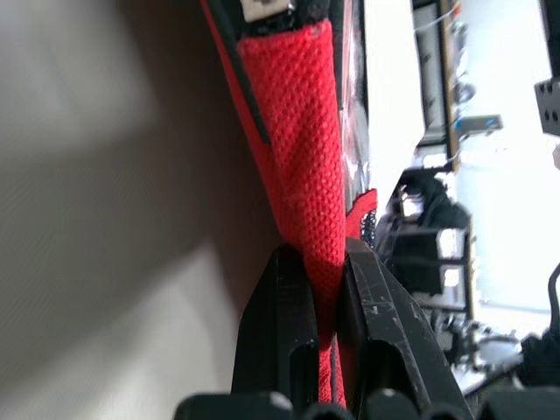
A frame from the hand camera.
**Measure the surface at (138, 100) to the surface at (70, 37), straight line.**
0.020 meters

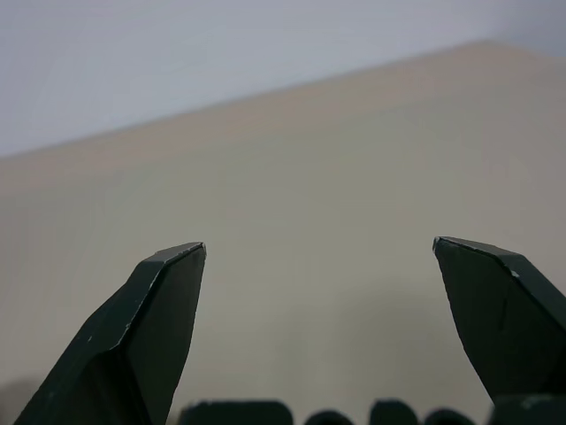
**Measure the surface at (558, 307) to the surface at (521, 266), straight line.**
0.011 meters

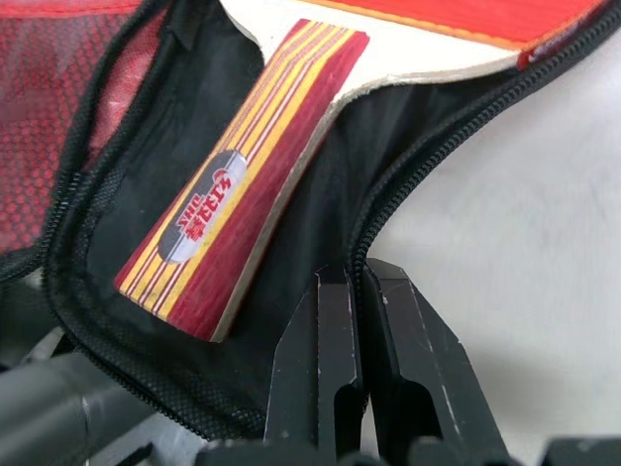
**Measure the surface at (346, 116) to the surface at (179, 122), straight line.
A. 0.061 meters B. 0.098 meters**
A. 0.061 meters

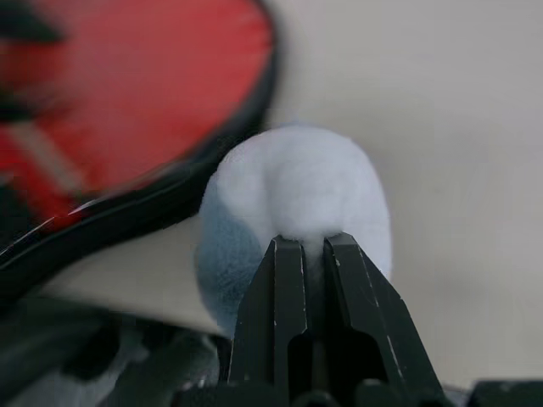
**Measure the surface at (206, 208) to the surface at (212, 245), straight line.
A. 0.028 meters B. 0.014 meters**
B. 0.014 meters

